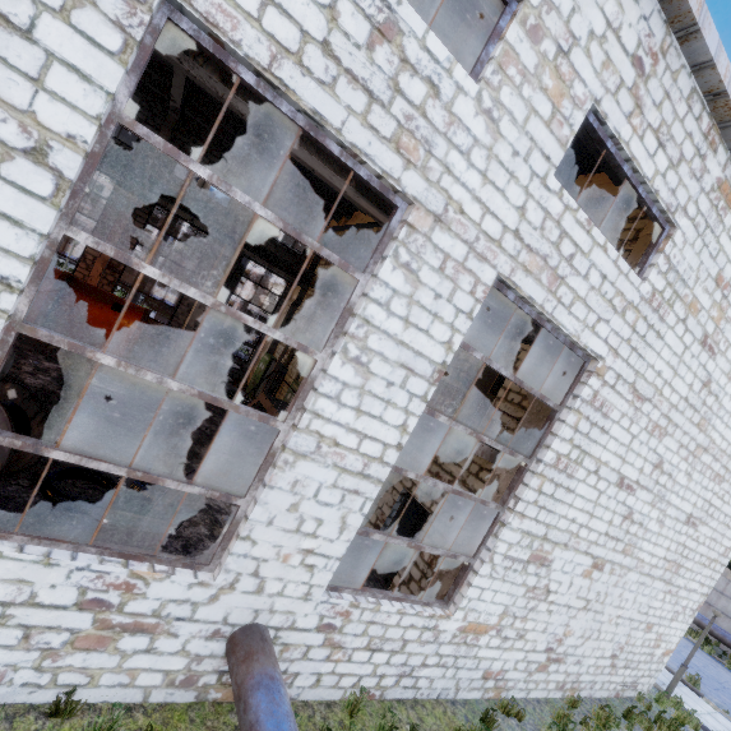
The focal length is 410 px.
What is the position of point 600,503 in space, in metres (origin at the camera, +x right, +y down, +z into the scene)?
(4.74, 2.81, 8.37)

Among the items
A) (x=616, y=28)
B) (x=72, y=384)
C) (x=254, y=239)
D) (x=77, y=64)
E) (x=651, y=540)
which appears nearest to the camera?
(x=77, y=64)

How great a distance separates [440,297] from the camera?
5.31 meters

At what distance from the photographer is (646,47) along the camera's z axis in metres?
5.79

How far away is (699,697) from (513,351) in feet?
52.0

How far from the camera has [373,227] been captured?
62.1 ft

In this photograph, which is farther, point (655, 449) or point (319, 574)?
point (655, 449)

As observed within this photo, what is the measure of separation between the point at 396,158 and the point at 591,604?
1029 cm

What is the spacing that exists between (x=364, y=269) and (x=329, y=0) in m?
2.49

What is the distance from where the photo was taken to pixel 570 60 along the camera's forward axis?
5291 mm

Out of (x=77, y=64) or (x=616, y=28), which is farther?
(x=616, y=28)

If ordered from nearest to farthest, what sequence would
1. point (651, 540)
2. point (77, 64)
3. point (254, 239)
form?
point (77, 64) → point (651, 540) → point (254, 239)

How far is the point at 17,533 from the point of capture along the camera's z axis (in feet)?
12.9

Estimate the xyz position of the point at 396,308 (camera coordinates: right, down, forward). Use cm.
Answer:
(36, -70, 505)

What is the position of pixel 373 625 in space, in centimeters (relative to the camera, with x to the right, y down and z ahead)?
(11, 412, 633)

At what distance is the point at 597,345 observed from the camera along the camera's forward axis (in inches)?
275

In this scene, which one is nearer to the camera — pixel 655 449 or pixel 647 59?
pixel 647 59

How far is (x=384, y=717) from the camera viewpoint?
627 cm

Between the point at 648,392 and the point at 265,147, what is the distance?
17139mm

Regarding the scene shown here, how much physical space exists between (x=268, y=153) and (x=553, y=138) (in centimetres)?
1559

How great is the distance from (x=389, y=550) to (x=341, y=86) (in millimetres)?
10226

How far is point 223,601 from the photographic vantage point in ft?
16.4

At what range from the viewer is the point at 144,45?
3472mm
